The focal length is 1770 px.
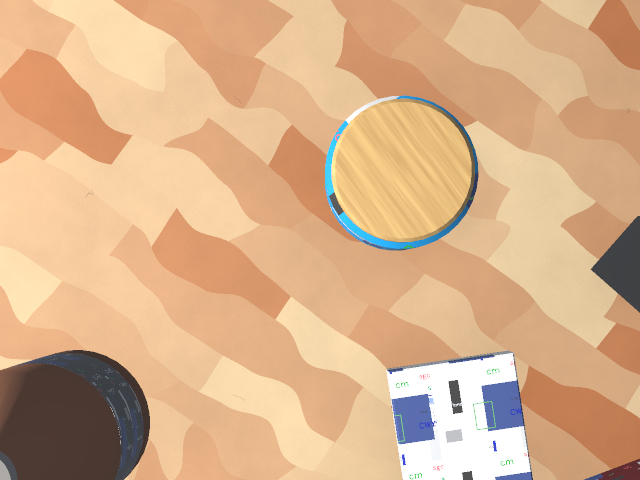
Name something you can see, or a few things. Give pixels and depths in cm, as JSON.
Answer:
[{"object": "jar", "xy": [400, 173], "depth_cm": 95.6}]

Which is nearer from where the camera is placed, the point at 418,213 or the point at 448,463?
the point at 418,213

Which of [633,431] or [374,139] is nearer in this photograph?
[374,139]

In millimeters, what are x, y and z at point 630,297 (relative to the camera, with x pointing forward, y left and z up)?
(1033, -182, -34)

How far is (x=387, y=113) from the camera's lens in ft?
3.14

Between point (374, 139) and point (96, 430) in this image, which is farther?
point (374, 139)

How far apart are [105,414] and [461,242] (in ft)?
0.92

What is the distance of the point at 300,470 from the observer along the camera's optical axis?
106.2 cm

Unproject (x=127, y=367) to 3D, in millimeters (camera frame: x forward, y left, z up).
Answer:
(1063, 116, -77)

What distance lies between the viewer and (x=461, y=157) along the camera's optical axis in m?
0.96

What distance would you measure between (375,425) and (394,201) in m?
0.17

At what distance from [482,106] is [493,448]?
0.673 ft

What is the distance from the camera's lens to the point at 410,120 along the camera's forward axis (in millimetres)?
957

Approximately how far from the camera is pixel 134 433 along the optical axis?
974 mm

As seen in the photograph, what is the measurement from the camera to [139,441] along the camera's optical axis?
1.00 metres

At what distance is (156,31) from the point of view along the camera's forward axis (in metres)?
1.07

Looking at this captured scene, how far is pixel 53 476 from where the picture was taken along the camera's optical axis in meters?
0.80

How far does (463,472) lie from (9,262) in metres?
0.30
